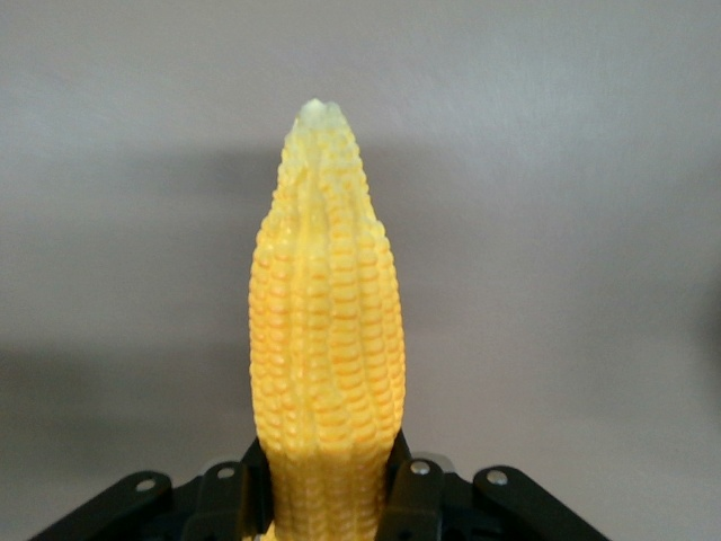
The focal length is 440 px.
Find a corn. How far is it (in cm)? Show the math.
Position in the image: (327, 327)
Opposite edges: (250, 322), (400, 319)
Span in the image = √((400 − 250)² + (322 − 319)²) = 150 px
Real span ≈ 4.2 cm
Distance = focal length × real span / span in the image = 440 × 4.2 / 150 = 12.3 cm
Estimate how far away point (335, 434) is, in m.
0.12
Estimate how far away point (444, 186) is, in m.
0.27
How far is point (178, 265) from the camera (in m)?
0.31
